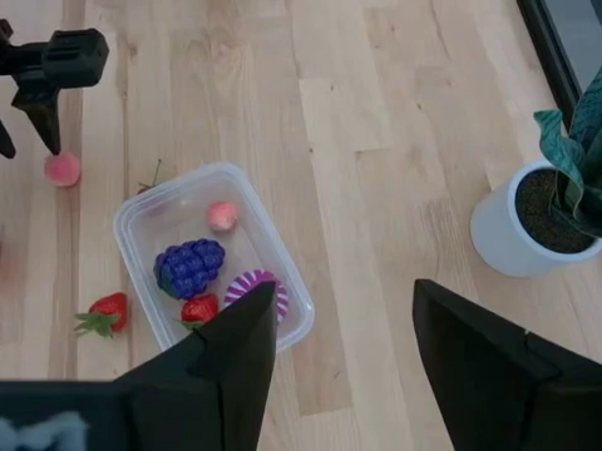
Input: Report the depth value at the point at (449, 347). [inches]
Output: 3.2 inches
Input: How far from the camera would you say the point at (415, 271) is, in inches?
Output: 15.7 inches
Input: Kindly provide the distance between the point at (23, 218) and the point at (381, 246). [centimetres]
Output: 35.0 centimetres
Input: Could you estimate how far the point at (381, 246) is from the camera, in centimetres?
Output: 40.4 centimetres
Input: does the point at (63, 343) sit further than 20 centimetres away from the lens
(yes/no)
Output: Yes
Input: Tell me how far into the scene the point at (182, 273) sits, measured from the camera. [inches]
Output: 13.2 inches
